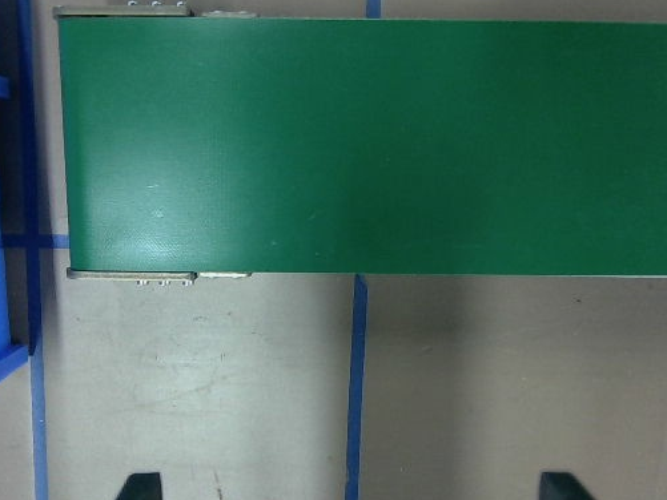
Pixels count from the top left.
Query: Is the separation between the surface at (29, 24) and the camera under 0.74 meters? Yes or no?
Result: yes
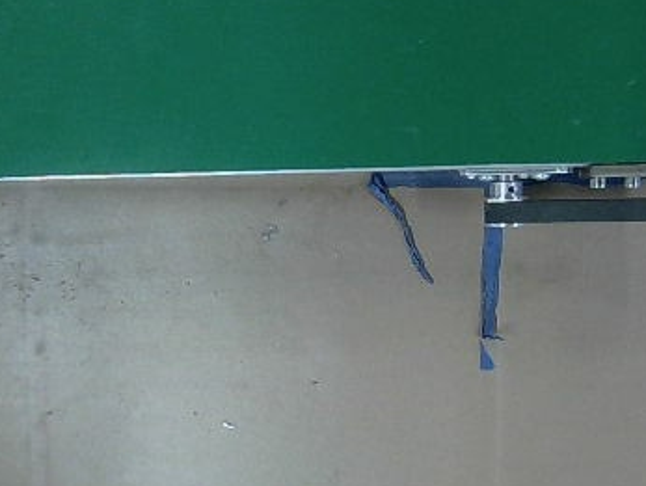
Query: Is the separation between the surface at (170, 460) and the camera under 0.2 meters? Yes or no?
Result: no
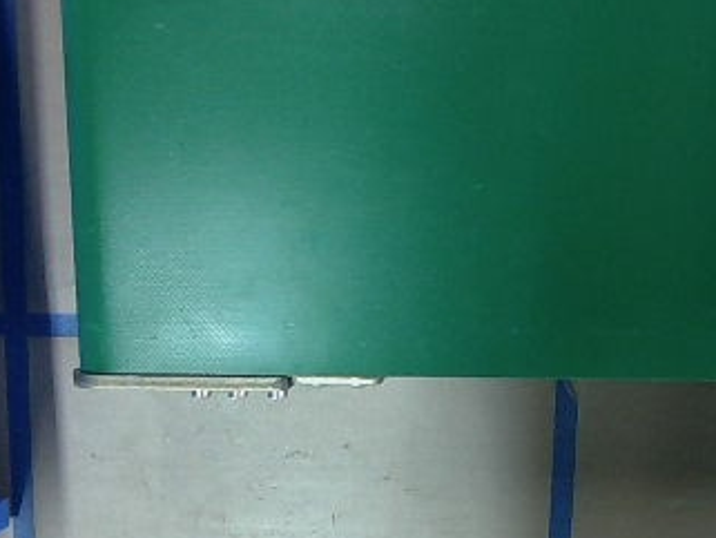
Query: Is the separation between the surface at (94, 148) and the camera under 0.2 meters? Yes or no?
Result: no
